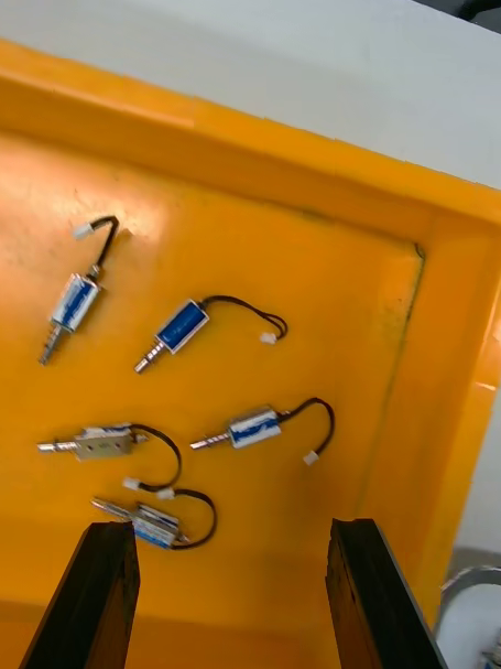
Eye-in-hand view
<question>Estimate how far from the lens the spot at pixel column 385, row 346 is. Round it. Write numbers in words.</question>
<answer>twenty-eight centimetres</answer>
<question>What's the as-the-crow-flies distance from the spot at pixel column 380, row 323 to the spot at pixel column 108, row 196? Round it. Write numbers in words.</question>
<answer>eighteen centimetres</answer>
<question>How far off is the spot at pixel column 380, row 323 from whoever took this picture? Round it. Write numbers in words.</question>
<answer>twenty-eight centimetres</answer>
